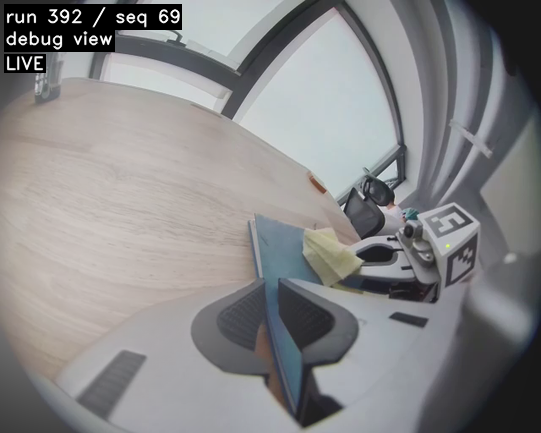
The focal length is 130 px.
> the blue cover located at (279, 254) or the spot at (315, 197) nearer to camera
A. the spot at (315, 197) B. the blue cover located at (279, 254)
B
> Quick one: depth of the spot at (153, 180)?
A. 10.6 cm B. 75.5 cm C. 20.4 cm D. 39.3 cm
A
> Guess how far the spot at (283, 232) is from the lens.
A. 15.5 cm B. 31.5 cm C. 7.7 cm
A
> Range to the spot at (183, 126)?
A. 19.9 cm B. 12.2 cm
A
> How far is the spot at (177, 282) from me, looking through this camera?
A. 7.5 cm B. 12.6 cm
A
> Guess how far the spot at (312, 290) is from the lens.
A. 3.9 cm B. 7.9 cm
B
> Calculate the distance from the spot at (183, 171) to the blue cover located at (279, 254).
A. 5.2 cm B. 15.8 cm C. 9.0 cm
B
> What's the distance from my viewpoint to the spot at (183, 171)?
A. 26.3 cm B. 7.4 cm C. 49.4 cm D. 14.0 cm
D
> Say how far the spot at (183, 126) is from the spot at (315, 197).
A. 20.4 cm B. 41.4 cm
B
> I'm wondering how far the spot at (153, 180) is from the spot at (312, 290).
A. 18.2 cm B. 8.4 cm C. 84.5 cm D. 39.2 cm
A
